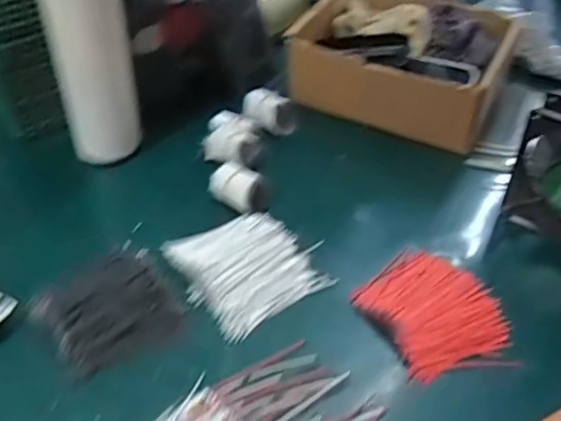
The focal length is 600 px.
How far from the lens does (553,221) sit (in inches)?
20.64

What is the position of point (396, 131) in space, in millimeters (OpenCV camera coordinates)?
(124, -84, 639)

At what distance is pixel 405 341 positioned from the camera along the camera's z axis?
453mm

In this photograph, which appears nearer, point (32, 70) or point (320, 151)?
point (32, 70)

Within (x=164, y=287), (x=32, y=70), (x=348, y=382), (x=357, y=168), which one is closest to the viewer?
(x=348, y=382)

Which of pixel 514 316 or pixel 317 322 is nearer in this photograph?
pixel 317 322

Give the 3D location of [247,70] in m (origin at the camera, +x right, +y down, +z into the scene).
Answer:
(-0.037, -0.155, 0.662)

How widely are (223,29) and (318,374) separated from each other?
365 millimetres

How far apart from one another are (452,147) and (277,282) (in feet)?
0.890

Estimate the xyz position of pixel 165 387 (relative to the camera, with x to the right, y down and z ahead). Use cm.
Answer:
(-8.3, 12.8, 43.6)

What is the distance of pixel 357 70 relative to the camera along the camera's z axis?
58.6 cm

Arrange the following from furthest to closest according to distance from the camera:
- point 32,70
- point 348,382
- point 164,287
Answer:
point 32,70 > point 164,287 > point 348,382

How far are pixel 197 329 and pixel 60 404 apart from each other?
4.27 inches

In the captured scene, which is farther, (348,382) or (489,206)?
(489,206)

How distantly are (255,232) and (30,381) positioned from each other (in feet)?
0.672

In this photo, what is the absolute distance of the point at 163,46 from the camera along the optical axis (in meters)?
0.639

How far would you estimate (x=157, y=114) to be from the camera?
2.206 ft

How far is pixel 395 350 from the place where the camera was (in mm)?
450

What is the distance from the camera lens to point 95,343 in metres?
0.445

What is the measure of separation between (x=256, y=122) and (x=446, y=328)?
11.68 inches

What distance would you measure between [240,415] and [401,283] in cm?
17.1

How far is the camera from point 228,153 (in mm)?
595

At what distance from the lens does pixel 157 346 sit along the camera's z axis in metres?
0.454
